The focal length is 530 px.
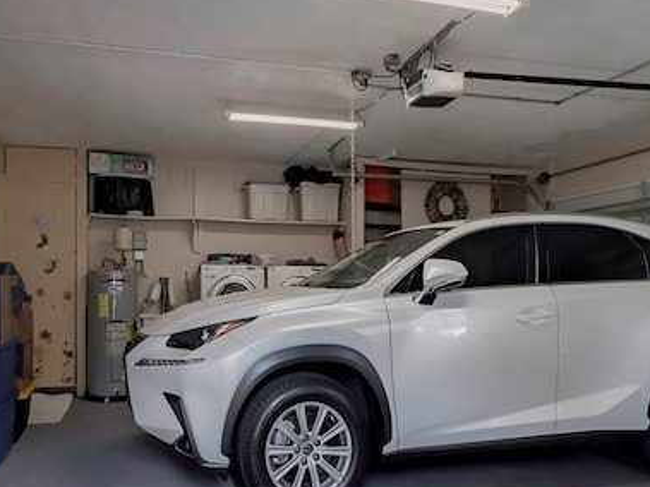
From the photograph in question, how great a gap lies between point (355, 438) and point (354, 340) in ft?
1.65

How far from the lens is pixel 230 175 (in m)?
6.66

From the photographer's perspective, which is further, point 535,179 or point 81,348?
point 535,179

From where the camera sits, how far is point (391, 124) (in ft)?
17.3

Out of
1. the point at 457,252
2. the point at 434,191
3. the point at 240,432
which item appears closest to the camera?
the point at 240,432

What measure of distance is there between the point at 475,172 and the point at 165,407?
548 centimetres

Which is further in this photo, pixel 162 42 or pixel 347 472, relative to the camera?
pixel 162 42

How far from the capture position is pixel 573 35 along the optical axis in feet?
11.5

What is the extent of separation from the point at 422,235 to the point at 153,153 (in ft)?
12.9

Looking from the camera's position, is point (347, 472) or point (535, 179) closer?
point (347, 472)

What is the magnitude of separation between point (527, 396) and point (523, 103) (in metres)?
2.73

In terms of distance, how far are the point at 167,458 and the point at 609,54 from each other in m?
4.05

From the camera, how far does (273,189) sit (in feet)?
21.3

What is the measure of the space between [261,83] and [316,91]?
0.46 m

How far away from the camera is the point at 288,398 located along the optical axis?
8.47ft

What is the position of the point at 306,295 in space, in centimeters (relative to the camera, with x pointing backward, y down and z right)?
(-282, 29, -11)

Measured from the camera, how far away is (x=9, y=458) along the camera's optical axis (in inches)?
132

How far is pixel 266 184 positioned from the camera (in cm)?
647

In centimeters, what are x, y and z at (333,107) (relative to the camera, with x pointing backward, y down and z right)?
(-467, -116, 6)

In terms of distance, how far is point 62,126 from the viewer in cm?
500

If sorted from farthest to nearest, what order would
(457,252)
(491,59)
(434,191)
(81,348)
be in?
(434,191)
(81,348)
(491,59)
(457,252)

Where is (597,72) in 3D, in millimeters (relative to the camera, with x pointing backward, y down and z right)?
(-4144, -1233, 1976)

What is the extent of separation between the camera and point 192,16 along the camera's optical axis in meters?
3.05
